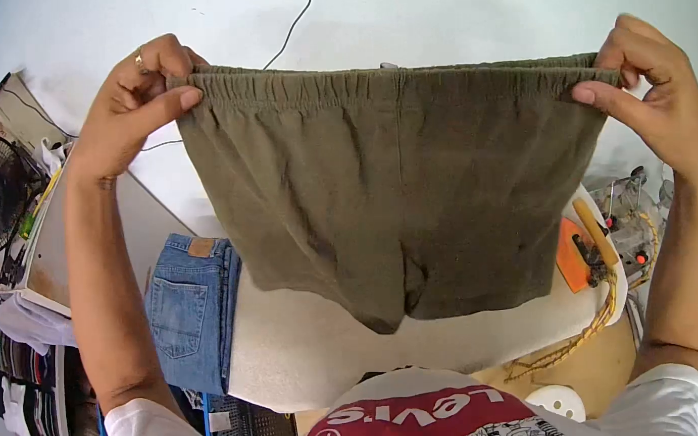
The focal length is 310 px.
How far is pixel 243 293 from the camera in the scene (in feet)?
2.089

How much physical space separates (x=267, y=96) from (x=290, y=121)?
24 mm

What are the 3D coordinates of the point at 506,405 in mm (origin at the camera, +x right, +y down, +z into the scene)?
(134, 164, 207)

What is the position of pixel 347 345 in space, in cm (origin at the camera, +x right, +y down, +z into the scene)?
(-0.6, 25.2, 57.7)

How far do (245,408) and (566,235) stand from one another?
1.120 metres

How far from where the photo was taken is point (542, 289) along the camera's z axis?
1.164 feet

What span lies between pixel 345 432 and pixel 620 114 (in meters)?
0.309

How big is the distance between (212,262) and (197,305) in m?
0.103

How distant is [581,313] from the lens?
0.519 m

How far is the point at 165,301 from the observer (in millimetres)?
623

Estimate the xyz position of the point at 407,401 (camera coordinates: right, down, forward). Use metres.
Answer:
(0.054, 0.181, 0.263)

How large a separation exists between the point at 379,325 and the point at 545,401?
2.662 feet

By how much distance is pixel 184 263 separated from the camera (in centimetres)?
65.8

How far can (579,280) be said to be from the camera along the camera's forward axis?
20.71 inches

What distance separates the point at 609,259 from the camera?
0.465m

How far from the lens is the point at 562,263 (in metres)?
0.554

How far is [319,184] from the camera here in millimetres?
253
